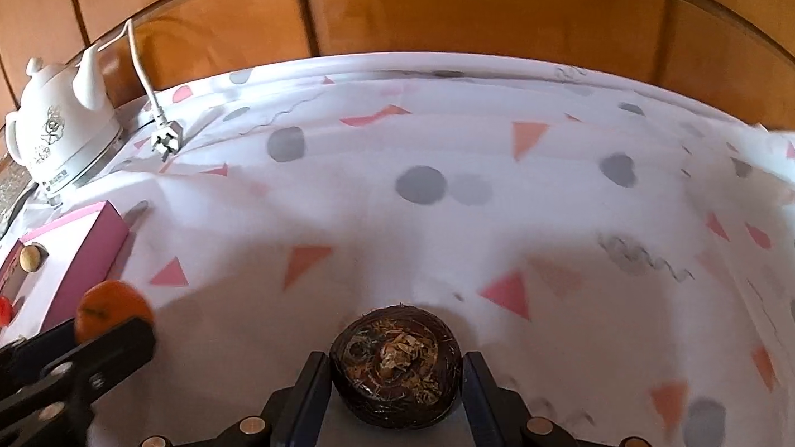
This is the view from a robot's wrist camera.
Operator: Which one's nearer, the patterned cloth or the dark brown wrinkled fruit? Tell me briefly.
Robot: The dark brown wrinkled fruit is closer.
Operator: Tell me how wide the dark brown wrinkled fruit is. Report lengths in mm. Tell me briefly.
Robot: Around 44 mm, I'd say.
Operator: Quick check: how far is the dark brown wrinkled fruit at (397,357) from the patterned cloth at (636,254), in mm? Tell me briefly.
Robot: About 148 mm, straight-line.
